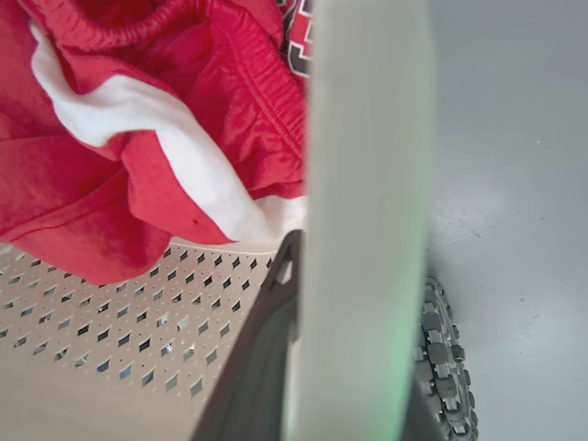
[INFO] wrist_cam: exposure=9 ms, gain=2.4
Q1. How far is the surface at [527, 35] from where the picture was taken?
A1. 33cm

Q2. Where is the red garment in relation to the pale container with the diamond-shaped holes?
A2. The red garment is lying in the container, draped against its perforated side.

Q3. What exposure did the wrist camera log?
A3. The log shows an exposure of 9 ms.

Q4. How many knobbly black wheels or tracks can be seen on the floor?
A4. Just one

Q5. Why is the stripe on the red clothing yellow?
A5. The stripe is white, not yellow.

